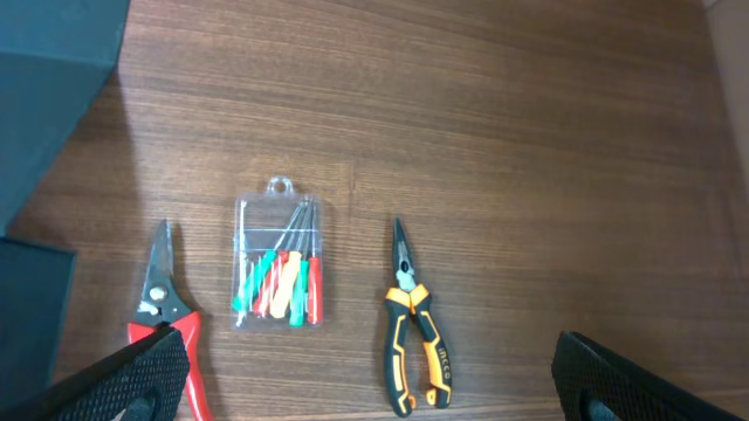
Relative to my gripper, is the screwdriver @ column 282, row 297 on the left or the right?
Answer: left
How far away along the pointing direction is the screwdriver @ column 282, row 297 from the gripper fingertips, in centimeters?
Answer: 18 centimeters
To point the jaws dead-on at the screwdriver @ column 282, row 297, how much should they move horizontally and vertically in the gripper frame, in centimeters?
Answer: left: 7 centimeters, down: 12 centimeters
